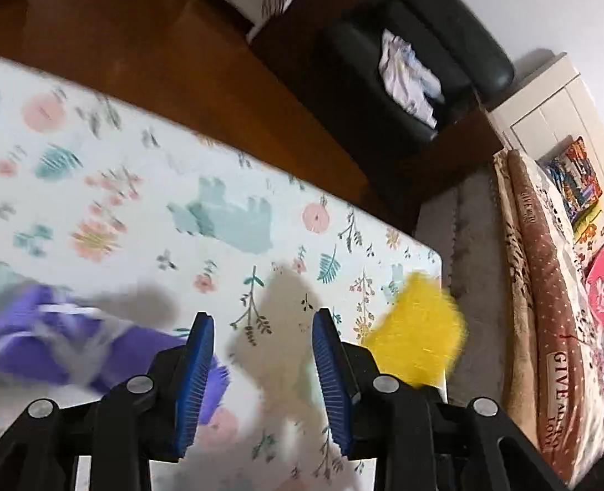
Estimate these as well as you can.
Given the crumpled purple wrapper @ (61, 343) and the surface at (209, 236), return the one closer to the camera.
A: the surface at (209, 236) B: the crumpled purple wrapper @ (61, 343)
B
Which of the surface at (506, 162) or the surface at (230, 365) is the shorter distance from the camera?
A: the surface at (506, 162) B: the surface at (230, 365)
B
Find the depth of the surface at (268, 161).
A: 39.7in B: 62.1in
A
How far is the surface at (469, 52) from where the picture was taken?
A: 24.5in B: 35.0in C: 50.0in
C
How long would a straight line from the crumpled purple wrapper @ (61, 343) to the surface at (506, 162) be?
A: 110.7in B: 56.9in
B
How far into the scene is the surface at (40, 272), counting from the camera?
A: 7.5in B: 4.6in C: 2.8in
B
Please tell me the depth of the surface at (338, 77) as seen from the camera.
A: 20.7in B: 43.5in
B
The surface at (209, 236) to the surface at (338, 77), how far?
A: 43.6in B: 69.9in
A
